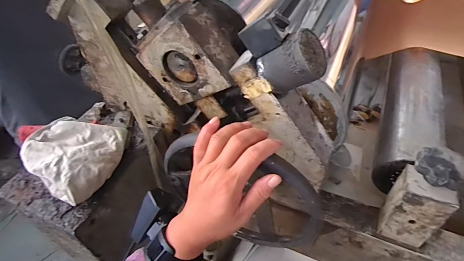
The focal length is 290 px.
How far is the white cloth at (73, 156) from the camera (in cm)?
42.1
